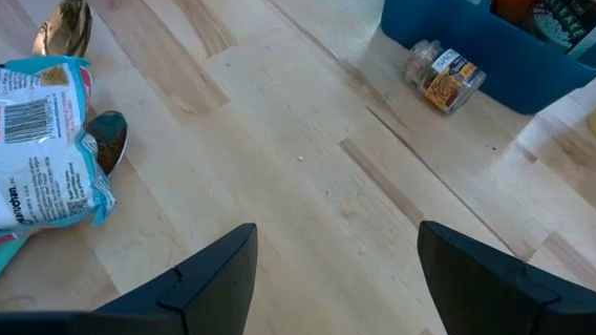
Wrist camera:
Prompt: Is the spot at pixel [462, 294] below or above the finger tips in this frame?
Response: In the frame, the spot at pixel [462, 294] is below the finger tips.

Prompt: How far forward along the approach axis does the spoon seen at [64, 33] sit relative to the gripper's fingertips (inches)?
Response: That'd be 7.1 inches.

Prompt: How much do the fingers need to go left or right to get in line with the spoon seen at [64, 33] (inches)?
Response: Close to 7.8 inches left.

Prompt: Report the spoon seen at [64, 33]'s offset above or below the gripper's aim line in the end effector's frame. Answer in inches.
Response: Approximately 2.8 inches up.

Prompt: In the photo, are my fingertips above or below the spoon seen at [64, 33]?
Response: The fingertips appear below the spoon seen at [64, 33] in the photo.

